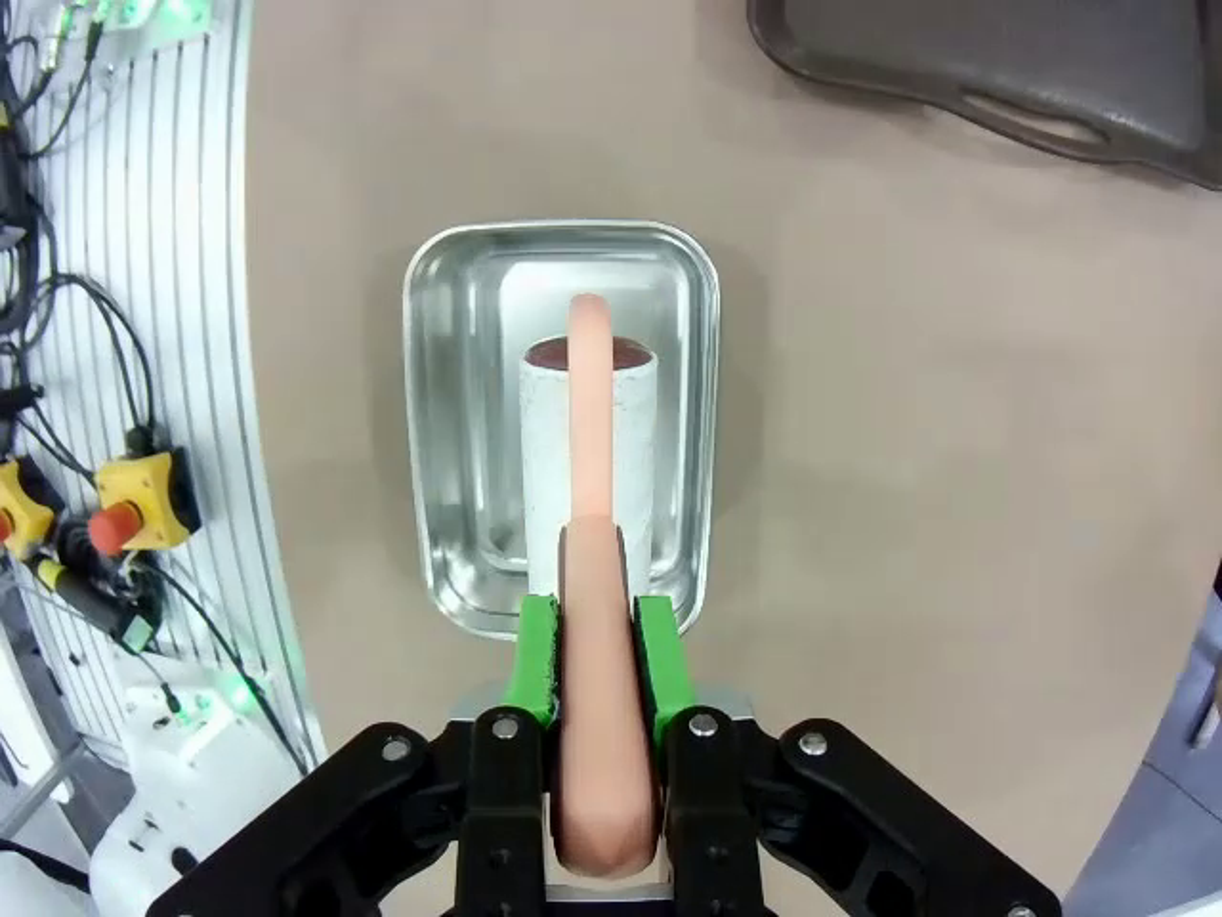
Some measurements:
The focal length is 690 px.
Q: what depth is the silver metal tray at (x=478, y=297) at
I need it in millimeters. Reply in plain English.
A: The silver metal tray at (x=478, y=297) has a depth from the camera of 318 mm.
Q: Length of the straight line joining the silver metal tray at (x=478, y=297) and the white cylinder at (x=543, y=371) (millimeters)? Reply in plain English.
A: The actual distance between the silver metal tray at (x=478, y=297) and the white cylinder at (x=543, y=371) is close to 140 mm.
